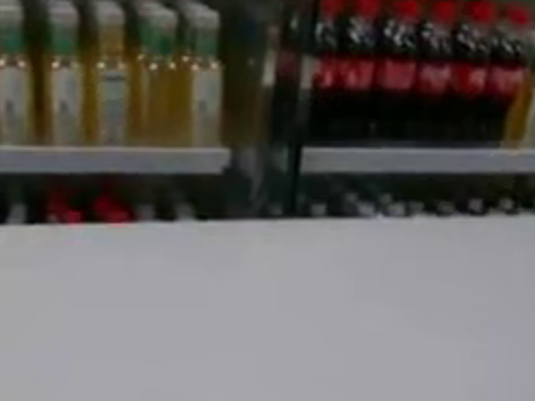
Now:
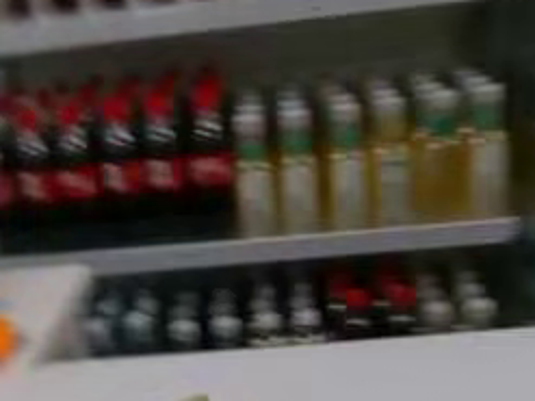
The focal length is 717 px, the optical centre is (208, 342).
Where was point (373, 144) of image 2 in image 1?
[92, 55]
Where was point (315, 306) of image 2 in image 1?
hidden
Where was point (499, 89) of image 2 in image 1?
[216, 18]
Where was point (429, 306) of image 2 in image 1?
hidden
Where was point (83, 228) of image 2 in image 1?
out of view
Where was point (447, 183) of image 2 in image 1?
[165, 107]
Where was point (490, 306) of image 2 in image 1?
hidden
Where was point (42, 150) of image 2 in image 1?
out of view
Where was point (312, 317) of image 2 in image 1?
hidden
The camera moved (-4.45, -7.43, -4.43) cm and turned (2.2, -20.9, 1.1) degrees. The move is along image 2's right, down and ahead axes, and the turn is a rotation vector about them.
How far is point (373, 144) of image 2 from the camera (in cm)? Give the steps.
Same point in image 1: (92, 55)
Lens distortion: small
Corrected for the turn = (92, 55) rotated by (-2.2, 20.9, -1.1) degrees = (351, 85)
Disparity in y = 85 - 144 = -59 px
Pixels from centre = 85 - 342 = -257 px
Depth = (focal length * move down - pixels from centre * move ahead) / disparity = (717 * (-7.43) - (-257) * (-4.43)) / (-59) = (-5327.31 - 1138.51) / (-59) = -6465.82 / (-59) = 109.6 cm
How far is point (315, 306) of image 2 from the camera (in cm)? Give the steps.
Same point in image 1: hidden, so can't triangulate
Depth by eye ≈ 126.3 cm
